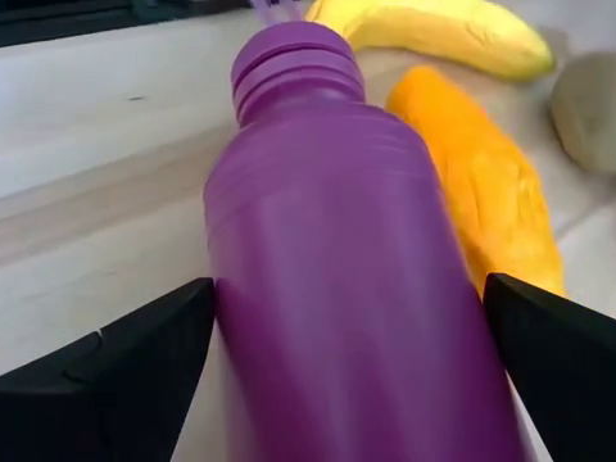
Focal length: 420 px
Find the depth of the purple bottle seen at <348, 257>. -> 3.4 in
Find the depth of the kiwi seen at <607, 114>. -> 8.0 in
Find the depth of the banana seen at <433, 30>. -> 8.8 in
